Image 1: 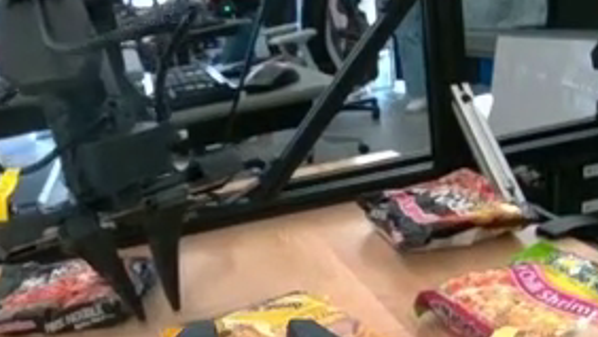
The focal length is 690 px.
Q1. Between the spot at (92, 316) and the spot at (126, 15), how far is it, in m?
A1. 0.238 meters.

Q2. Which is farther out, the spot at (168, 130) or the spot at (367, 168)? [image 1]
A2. The spot at (367, 168).

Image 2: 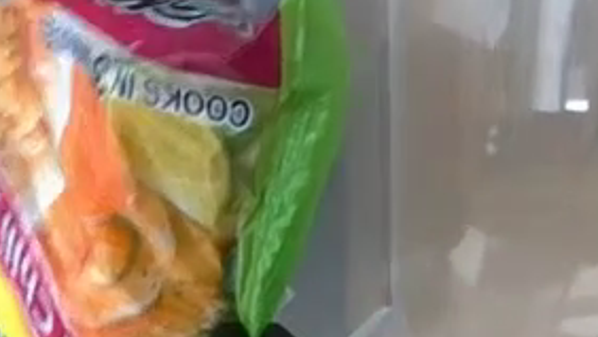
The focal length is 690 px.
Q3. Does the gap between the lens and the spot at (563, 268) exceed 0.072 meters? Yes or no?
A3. Yes.

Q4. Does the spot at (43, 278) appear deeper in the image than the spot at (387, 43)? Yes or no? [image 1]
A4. No.

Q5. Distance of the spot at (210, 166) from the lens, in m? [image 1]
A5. 0.498 meters.

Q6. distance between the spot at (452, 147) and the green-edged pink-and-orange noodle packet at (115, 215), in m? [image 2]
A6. 0.073 meters.

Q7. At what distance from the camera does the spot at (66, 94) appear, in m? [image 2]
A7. 0.122 meters.

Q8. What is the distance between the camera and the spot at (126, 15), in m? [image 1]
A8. 0.473 meters.

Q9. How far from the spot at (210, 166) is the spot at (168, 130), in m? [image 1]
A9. 0.069 meters.

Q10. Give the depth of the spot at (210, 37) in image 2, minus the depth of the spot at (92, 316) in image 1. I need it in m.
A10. -0.419 meters.

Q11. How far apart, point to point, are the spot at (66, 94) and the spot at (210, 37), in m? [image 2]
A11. 0.030 meters.

